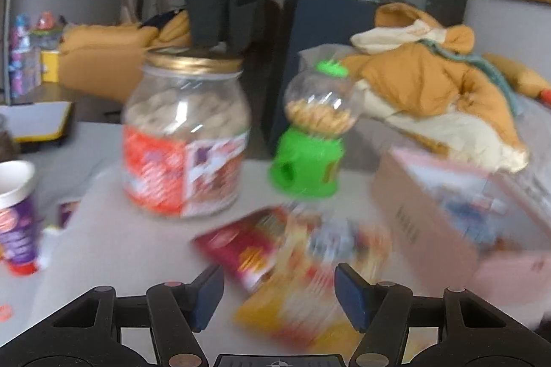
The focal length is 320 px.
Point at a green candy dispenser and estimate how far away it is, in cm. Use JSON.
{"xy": [323, 101], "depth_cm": 32.3}
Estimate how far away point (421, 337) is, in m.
0.207
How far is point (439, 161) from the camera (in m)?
0.379
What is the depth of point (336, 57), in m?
1.231
